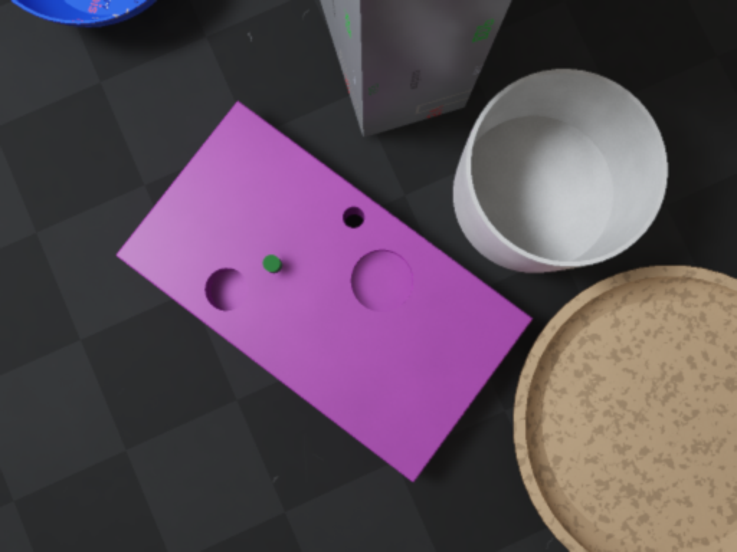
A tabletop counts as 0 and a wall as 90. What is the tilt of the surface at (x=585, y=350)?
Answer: Approx. 0°.
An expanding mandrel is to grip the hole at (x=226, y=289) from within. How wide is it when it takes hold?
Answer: Approx. 1.8 centimetres.
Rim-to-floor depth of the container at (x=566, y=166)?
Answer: Approx. 4.2 centimetres.
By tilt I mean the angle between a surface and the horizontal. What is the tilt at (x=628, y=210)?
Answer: Approx. 88°.
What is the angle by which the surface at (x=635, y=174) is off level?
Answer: Approx. 88°.
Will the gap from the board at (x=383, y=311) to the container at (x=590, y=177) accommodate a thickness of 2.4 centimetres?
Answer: Nope.
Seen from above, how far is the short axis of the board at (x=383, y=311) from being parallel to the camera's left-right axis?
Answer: Approx. 54°.
